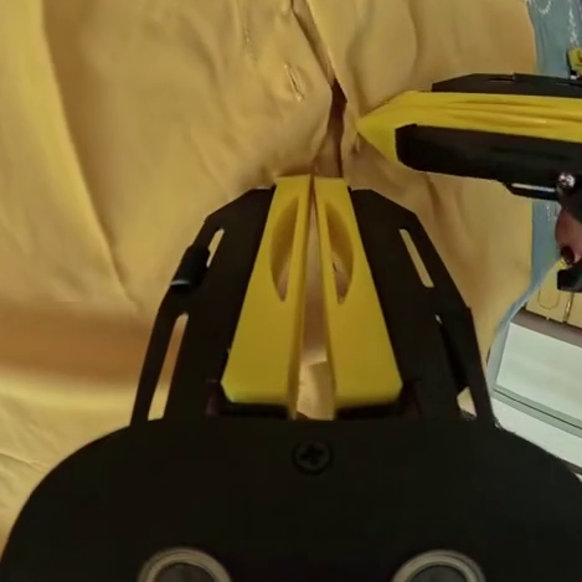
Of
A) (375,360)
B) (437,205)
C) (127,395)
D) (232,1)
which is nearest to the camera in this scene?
(375,360)

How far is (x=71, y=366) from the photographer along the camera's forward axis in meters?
0.119

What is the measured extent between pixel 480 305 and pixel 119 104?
0.297 m

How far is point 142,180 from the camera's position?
0.364ft

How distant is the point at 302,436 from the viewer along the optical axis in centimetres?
5.9

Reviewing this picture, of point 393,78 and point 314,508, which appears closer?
point 314,508

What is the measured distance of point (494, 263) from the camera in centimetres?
27.4

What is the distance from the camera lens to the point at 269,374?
7.2 centimetres

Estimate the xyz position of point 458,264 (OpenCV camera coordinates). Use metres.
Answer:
(0.122, -0.014, 0.238)

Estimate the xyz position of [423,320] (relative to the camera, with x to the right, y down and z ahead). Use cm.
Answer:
(3.0, 0.8, 7.8)

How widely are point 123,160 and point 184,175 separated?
23 millimetres

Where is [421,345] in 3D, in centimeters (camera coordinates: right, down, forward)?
(2.8, 1.3, 7.4)

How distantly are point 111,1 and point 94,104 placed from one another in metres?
0.036

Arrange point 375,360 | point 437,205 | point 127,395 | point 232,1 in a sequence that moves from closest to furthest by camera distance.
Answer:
point 375,360 → point 232,1 → point 127,395 → point 437,205

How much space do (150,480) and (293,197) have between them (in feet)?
0.288

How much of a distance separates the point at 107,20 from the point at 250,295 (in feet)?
0.328

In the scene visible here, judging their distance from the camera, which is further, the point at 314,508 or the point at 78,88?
the point at 78,88

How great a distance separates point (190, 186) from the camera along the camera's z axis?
0.396 ft

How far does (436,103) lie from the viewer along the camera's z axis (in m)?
0.118

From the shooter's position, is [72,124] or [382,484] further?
[72,124]

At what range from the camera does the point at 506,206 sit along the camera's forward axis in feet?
0.843

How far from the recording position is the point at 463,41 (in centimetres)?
16.9

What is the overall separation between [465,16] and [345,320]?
0.743 ft
